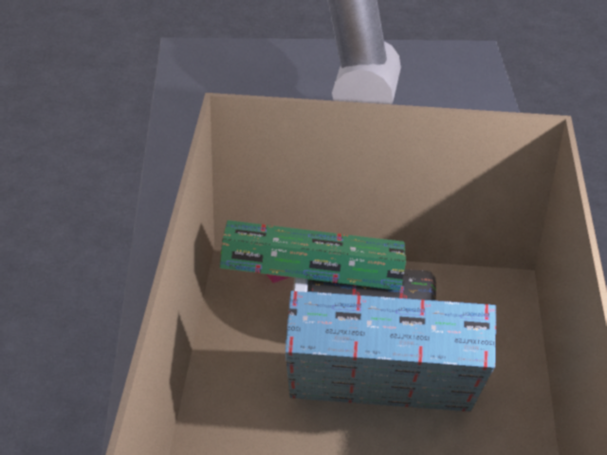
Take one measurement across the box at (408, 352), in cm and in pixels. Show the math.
Actual span ≈ 19.0 cm
Edges: (285, 344), (494, 359)
Span in the image = √((494 - 285)² + (359 - 344)²) = 210 px
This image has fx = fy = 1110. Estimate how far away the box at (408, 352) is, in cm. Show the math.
Depth = focal length × actual span / span in the image = 1110 × 19.0 / 210 = 100.4 cm
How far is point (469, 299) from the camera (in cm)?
130.0
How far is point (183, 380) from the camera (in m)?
1.171
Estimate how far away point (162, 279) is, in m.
0.995
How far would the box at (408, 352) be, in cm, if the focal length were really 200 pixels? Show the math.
Depth = focal length × actual span / span in the image = 200 × 19.0 / 210 = 18.1 cm
